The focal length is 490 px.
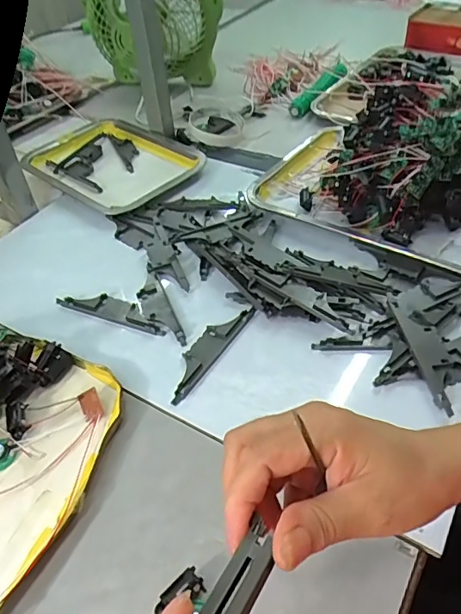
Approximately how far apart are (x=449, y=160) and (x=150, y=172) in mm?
413

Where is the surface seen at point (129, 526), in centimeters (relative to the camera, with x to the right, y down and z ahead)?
(-7.7, 16.8, 37.4)

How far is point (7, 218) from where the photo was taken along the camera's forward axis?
69.4 centimetres

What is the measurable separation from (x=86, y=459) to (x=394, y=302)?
0.327 meters

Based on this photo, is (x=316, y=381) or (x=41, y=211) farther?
(x=41, y=211)

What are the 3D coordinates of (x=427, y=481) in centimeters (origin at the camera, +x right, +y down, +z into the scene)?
(9.4, 8.3, 23.3)

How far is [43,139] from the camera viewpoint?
88.0 centimetres

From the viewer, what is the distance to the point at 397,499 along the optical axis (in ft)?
0.738

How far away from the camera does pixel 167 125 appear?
78.5 centimetres

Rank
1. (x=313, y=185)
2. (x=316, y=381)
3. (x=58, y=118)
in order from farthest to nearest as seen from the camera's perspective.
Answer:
(x=58, y=118)
(x=313, y=185)
(x=316, y=381)

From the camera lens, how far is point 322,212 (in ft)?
2.049

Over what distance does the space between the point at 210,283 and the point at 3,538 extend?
314mm

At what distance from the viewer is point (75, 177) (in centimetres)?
73.2

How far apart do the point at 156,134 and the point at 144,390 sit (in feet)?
1.595

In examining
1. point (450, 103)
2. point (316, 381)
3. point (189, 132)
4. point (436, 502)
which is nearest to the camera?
point (436, 502)

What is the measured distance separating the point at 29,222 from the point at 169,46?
1.387 feet

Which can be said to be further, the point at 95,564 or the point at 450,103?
the point at 450,103

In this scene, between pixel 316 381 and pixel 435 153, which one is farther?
pixel 435 153

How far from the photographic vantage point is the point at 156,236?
2.006 ft

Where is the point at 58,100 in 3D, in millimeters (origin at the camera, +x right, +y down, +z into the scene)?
(-314, -378, 893)

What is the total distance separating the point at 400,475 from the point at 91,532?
253 mm

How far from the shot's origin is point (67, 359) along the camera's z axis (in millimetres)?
481

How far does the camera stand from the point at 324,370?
1.518 ft
